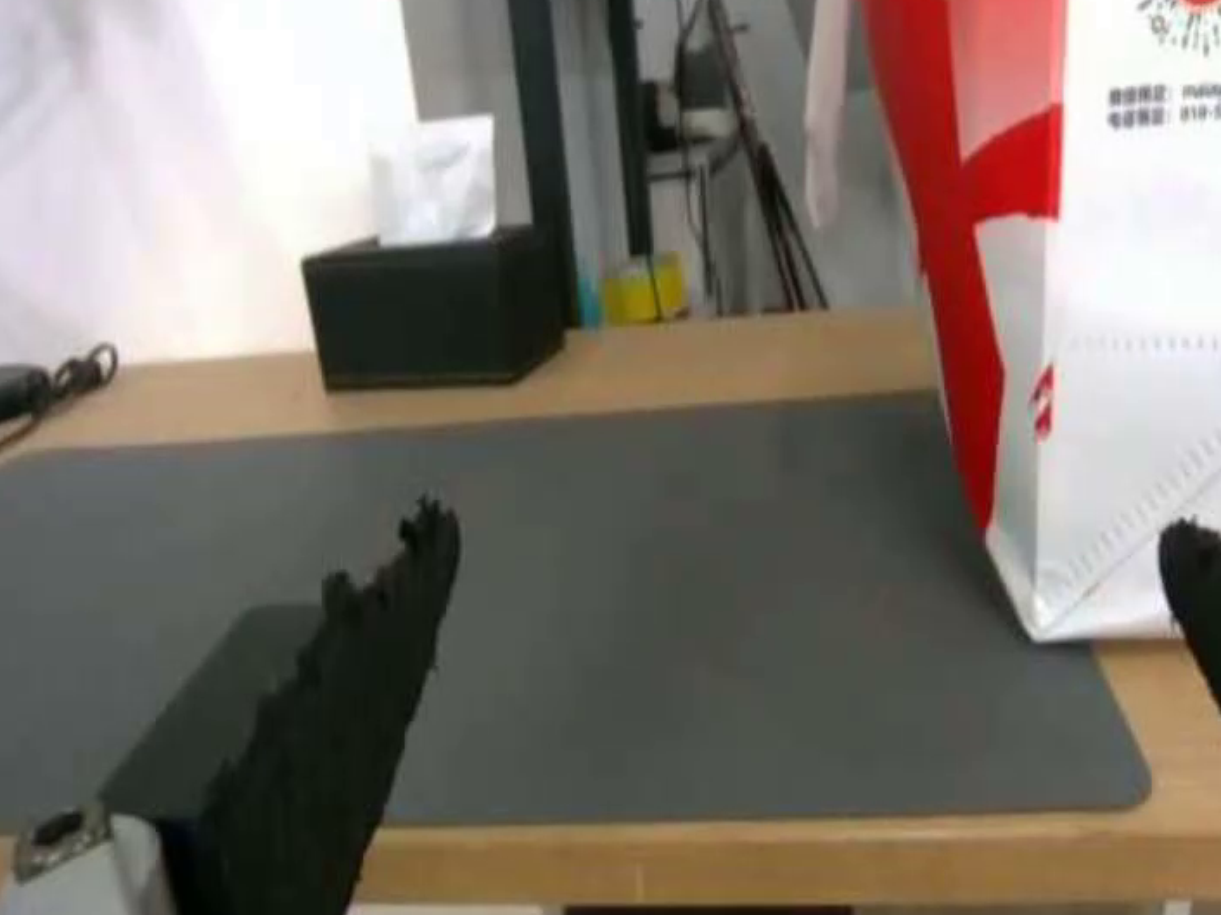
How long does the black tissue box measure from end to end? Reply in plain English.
Approximately 22.7 centimeters.
